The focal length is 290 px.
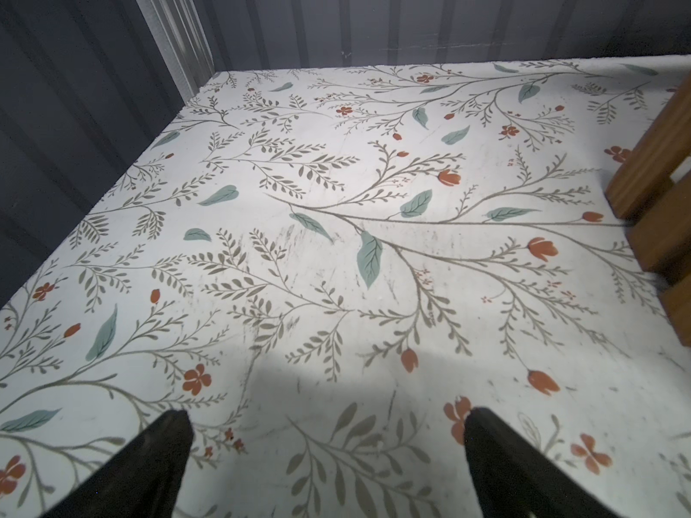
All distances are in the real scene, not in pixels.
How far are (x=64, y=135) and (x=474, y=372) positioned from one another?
1.221 feet

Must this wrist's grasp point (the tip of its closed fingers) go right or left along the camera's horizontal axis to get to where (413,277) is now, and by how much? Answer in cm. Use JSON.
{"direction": "right", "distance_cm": 4.6}

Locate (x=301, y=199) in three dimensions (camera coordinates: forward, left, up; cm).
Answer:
(21.5, 3.4, 4.2)

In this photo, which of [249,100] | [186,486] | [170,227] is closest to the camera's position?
[186,486]

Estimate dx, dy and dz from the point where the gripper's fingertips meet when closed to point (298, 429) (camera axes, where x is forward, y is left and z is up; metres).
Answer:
(0.034, 0.014, -0.021)

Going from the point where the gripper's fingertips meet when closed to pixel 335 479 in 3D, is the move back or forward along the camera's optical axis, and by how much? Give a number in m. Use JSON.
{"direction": "forward", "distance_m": 0.023}

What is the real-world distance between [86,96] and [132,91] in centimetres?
5.9

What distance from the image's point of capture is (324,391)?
13.8 cm

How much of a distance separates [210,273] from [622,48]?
452mm

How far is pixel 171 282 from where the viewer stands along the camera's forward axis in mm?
179

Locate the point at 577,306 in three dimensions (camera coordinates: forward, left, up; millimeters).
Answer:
(156, -115, -22)

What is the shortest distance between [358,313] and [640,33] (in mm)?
404

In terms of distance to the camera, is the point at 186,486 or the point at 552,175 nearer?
the point at 186,486

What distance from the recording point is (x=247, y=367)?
14.5cm

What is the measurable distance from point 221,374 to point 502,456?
0.12m

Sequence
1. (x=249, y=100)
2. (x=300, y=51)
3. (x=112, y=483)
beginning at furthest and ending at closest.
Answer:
(x=300, y=51)
(x=249, y=100)
(x=112, y=483)

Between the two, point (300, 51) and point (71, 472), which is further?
point (300, 51)

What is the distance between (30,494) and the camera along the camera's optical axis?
4.61 inches

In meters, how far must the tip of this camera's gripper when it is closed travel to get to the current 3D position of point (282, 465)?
0.05

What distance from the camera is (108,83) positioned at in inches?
11.21

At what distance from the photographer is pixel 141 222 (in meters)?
0.21

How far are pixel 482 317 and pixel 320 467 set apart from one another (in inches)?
4.03

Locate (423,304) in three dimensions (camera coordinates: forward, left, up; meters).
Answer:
(0.161, -0.041, -0.023)

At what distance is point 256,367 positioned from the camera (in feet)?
0.48

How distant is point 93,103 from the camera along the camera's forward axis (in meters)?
0.27

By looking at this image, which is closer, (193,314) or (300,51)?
(193,314)

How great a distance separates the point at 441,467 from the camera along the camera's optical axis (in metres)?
0.12
